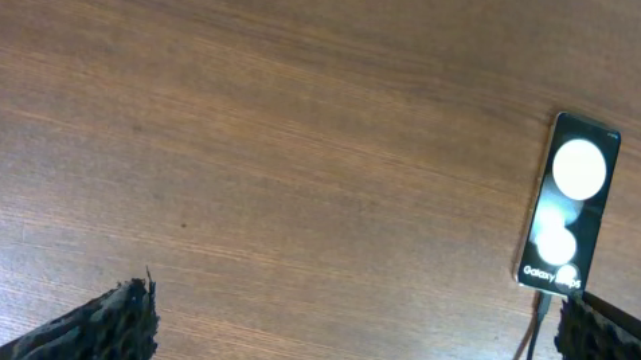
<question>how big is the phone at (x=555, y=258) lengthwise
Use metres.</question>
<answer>About 0.164 meters, I think.</answer>
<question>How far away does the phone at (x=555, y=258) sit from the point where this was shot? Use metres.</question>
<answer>Roughly 0.397 meters.</answer>
